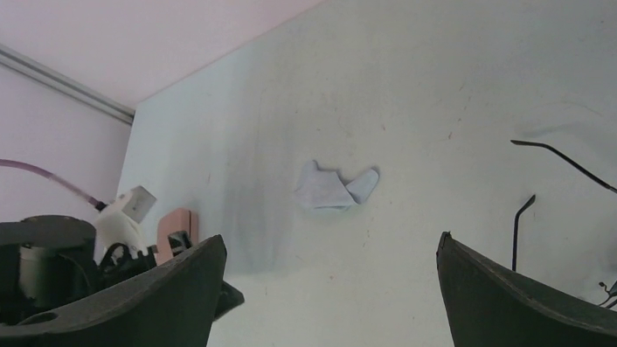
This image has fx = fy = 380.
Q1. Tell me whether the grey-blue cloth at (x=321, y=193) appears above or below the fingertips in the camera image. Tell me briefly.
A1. In the camera image, the grey-blue cloth at (x=321, y=193) is above the fingertips.

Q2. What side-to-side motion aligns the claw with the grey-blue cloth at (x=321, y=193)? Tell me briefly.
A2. Looks like 1.4 cm left.

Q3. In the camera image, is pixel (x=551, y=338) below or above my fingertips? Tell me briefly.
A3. In the camera image, pixel (x=551, y=338) is below the fingertips.

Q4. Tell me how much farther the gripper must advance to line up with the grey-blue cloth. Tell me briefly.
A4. 22.8 cm along the approach axis.

